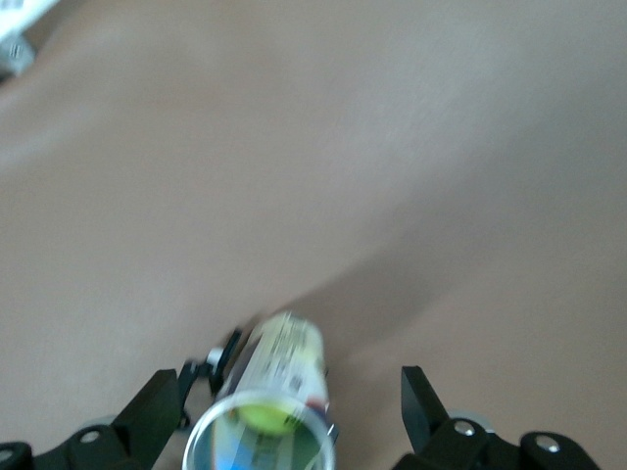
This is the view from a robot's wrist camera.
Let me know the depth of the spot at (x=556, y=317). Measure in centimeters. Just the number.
39.3
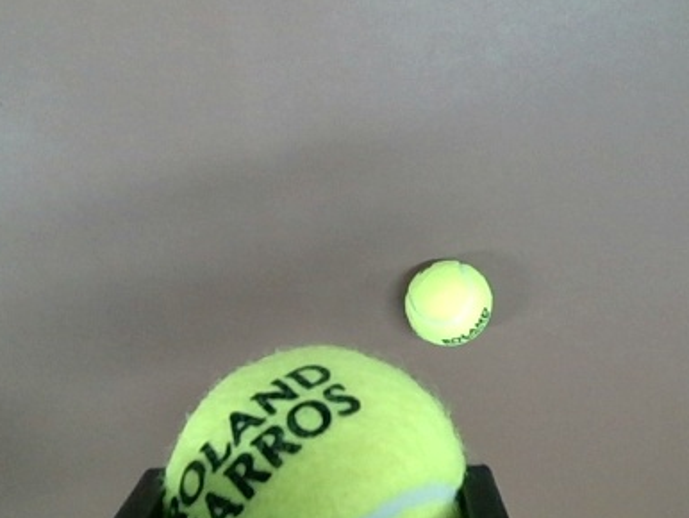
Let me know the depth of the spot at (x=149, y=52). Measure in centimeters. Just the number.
54.6
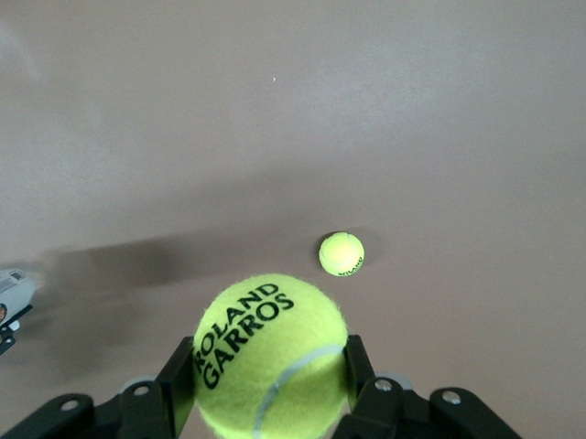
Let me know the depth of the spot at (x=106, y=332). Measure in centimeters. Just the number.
63.7
